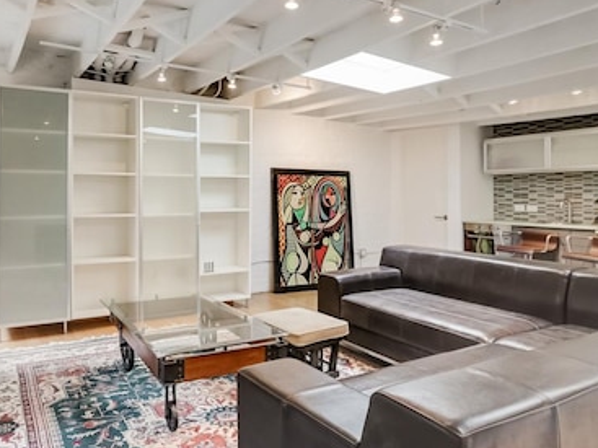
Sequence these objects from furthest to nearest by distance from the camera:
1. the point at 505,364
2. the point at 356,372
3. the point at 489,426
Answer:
the point at 356,372
the point at 505,364
the point at 489,426

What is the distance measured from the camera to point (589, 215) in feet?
21.4

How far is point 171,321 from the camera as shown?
3.19 meters

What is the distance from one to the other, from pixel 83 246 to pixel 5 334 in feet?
3.51

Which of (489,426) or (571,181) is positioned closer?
(489,426)

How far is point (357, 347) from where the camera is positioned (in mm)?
3844

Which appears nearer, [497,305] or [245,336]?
[245,336]

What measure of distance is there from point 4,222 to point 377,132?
532 centimetres

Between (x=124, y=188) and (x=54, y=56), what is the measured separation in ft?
5.03

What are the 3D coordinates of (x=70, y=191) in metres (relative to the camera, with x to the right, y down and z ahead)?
(-2.18, -0.31, 4.29)

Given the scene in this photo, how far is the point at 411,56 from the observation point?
13.1 ft

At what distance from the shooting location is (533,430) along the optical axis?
117 centimetres

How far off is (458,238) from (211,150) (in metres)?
3.85

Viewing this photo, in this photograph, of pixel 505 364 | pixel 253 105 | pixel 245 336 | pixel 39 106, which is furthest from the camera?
pixel 253 105

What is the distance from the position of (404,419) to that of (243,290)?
4581mm

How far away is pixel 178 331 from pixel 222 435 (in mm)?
715

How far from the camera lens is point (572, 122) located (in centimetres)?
642

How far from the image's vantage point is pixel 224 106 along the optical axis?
5.36m

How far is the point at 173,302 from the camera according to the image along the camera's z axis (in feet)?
12.3

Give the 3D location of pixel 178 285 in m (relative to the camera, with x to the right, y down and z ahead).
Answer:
(-1.33, 0.67, 5.10)

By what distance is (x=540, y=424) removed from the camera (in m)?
1.18

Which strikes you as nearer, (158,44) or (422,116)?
(158,44)

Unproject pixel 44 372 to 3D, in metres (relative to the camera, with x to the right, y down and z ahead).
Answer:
(-1.82, 1.06, 3.27)
